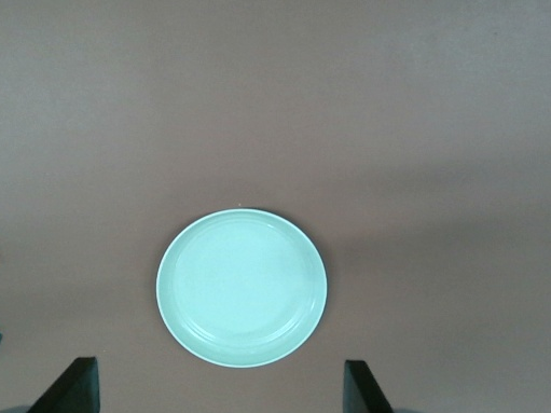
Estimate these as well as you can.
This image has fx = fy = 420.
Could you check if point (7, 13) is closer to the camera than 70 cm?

Yes

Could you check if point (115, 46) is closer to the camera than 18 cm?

No

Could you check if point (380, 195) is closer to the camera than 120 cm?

Yes

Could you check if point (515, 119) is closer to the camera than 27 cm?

No

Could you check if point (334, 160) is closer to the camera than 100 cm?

Yes

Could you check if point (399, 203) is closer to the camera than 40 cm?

No

